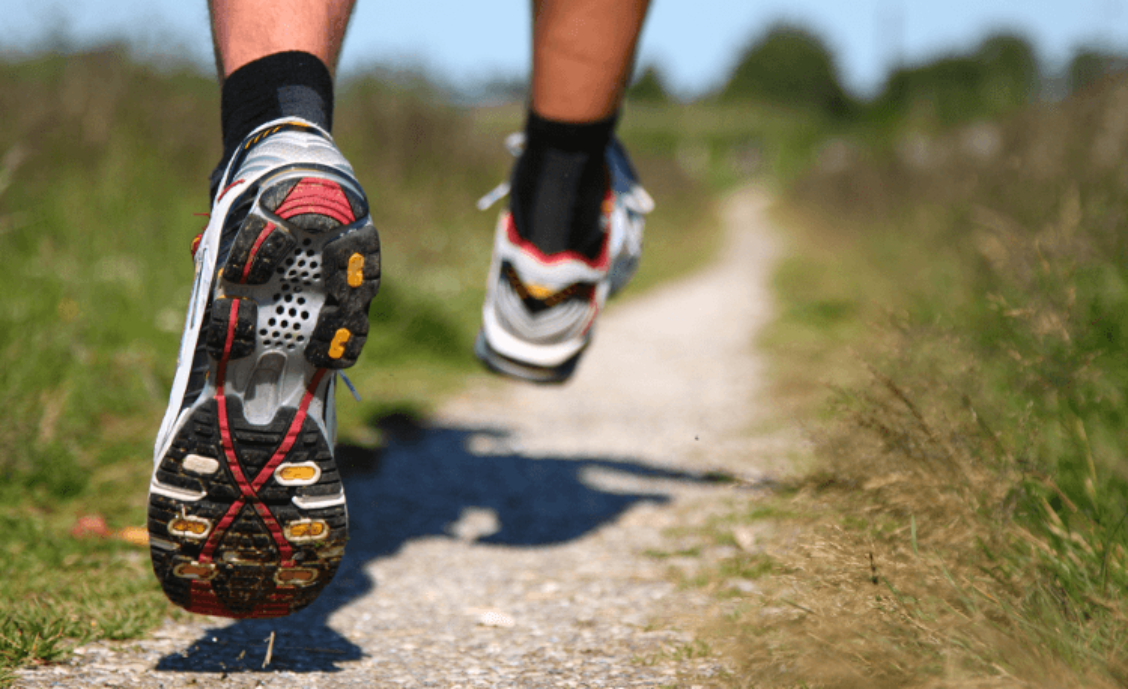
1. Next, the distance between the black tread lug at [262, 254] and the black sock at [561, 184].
35.0 cm or so.
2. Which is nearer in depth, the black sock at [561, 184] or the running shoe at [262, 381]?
It looks like the running shoe is nearer.
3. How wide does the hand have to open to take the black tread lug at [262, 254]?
About 2.7 cm.
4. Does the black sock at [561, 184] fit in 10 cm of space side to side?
yes
